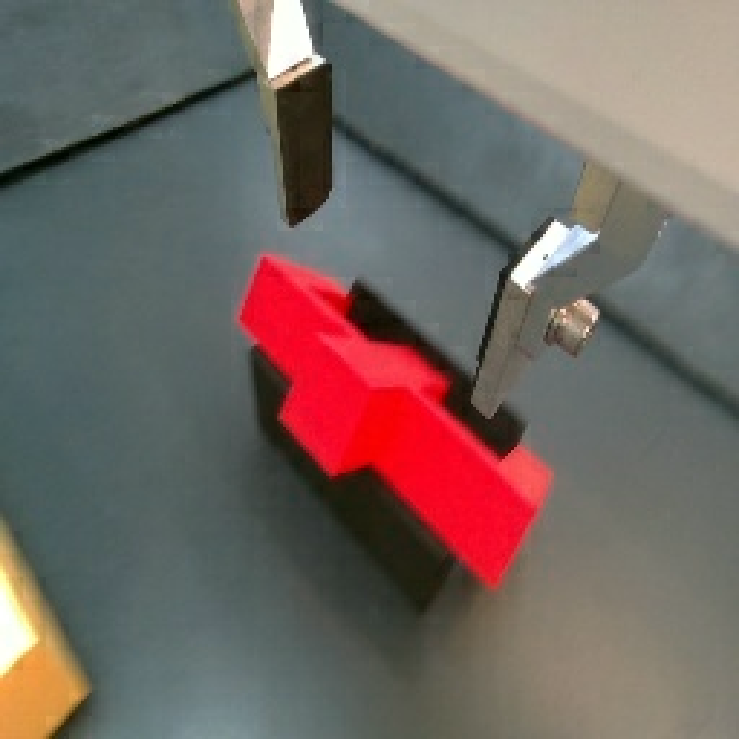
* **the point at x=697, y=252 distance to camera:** 31.3cm
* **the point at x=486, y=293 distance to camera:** 34.2cm
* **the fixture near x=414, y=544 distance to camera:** 19.1cm
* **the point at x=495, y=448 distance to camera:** 23.9cm
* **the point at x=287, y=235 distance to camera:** 35.4cm
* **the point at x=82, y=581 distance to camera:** 20.9cm
